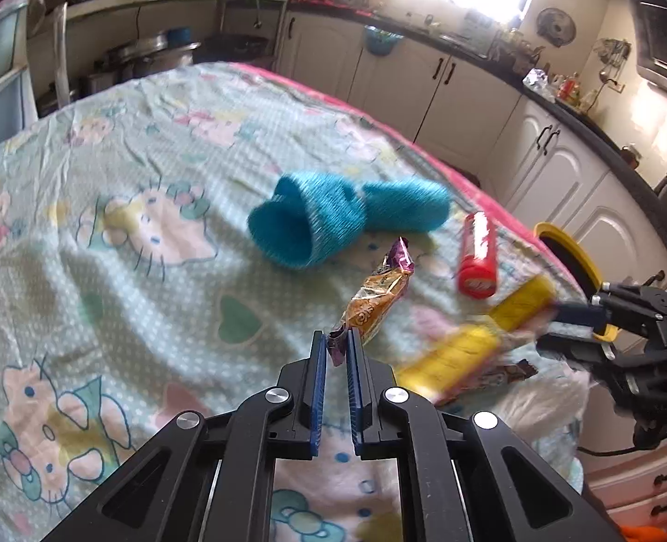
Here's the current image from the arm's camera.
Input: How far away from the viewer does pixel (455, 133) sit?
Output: 1302 millimetres
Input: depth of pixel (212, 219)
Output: 192 millimetres
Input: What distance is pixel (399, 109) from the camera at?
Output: 1296 millimetres
